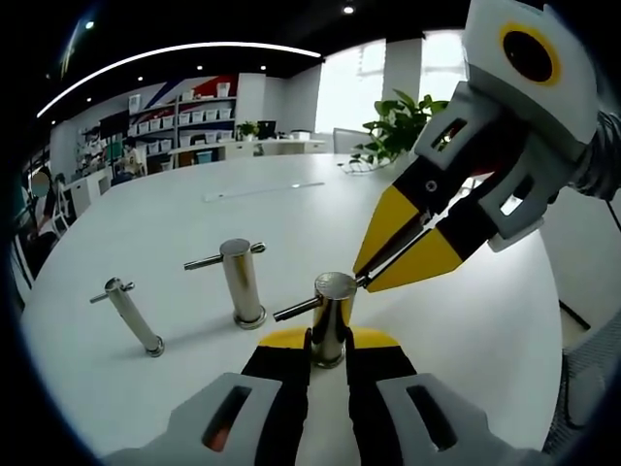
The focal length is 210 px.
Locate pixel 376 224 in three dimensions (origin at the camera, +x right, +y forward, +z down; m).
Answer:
(0.026, 0.098, -0.006)

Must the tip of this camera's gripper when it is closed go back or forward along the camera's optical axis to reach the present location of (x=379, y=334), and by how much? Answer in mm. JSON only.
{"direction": "back", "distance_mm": 25}

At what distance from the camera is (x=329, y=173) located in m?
0.658

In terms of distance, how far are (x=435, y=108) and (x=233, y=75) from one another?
18.074 ft

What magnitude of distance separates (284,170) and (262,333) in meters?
0.609

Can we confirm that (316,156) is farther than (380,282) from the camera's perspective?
Yes

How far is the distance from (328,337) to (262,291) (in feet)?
0.291

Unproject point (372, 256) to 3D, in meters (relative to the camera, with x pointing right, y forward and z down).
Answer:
(0.024, 0.099, 0.009)

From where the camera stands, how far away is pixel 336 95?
3.399 meters

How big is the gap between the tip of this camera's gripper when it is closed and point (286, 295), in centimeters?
6.5

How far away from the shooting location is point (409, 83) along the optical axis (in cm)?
200.1

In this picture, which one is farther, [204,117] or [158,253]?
[204,117]

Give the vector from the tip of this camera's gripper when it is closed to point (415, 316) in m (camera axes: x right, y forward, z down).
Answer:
(0.076, 0.041, 0.009)

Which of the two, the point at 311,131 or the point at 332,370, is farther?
the point at 311,131

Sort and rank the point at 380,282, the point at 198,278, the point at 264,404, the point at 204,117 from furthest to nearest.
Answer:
the point at 204,117
the point at 198,278
the point at 380,282
the point at 264,404

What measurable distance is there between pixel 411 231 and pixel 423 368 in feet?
0.324

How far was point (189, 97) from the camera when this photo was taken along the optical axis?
316.8 cm

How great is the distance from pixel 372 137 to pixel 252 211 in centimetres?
57.1

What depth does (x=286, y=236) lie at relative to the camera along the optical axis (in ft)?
0.854

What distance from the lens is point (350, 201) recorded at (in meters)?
0.409

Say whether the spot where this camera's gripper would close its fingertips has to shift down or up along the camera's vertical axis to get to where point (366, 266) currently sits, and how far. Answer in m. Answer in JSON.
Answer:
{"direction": "up", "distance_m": 0.044}

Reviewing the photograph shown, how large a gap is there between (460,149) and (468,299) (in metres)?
0.167

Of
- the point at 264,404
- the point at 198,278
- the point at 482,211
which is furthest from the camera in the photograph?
the point at 198,278

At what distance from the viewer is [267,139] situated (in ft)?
10.412

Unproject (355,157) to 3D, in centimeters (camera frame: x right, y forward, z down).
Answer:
(10.9, 66.8, -27.7)

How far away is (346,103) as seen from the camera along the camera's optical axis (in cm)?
323.3

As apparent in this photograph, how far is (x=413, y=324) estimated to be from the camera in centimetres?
14.8
